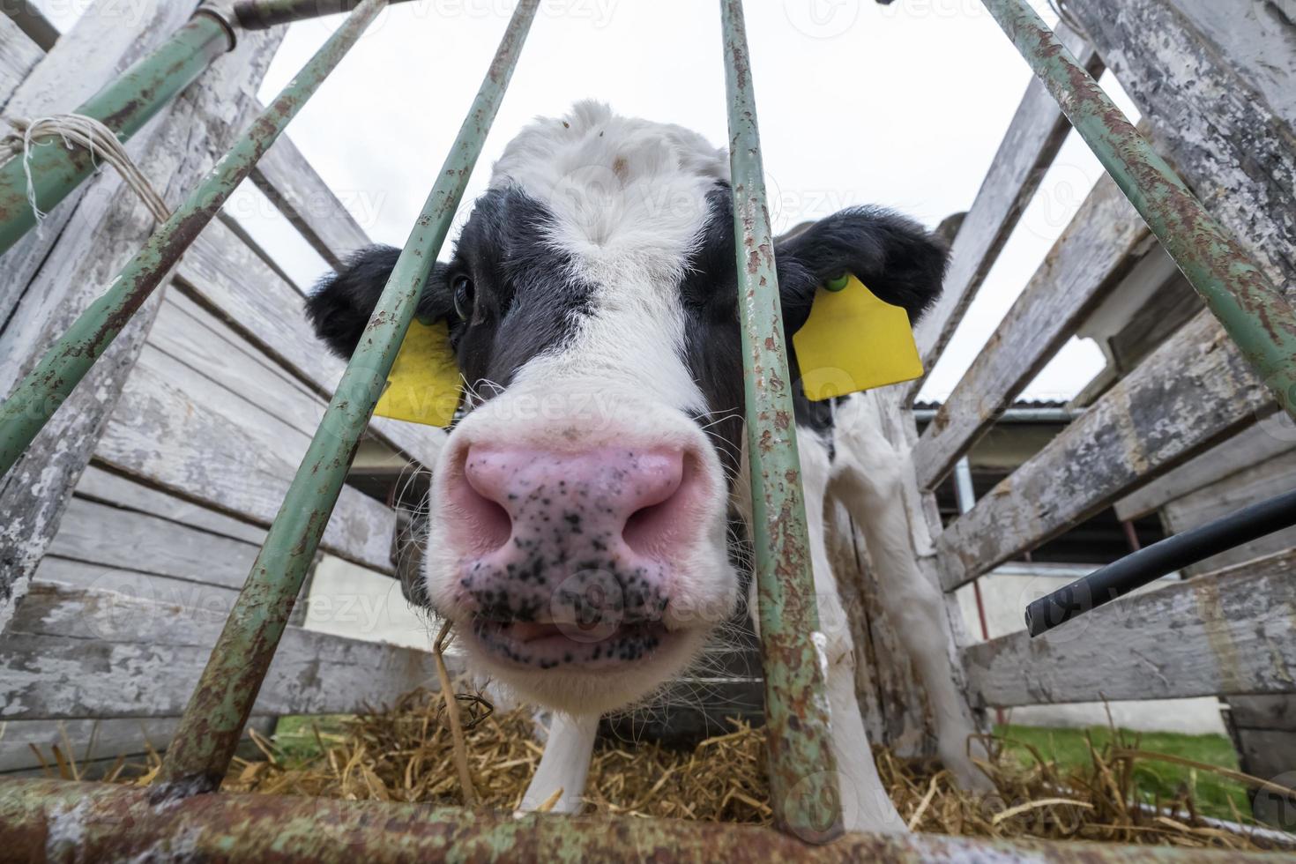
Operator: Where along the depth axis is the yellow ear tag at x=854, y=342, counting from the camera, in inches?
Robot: 13.3 inches
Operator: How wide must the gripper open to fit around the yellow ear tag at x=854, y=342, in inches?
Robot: 2.2 inches
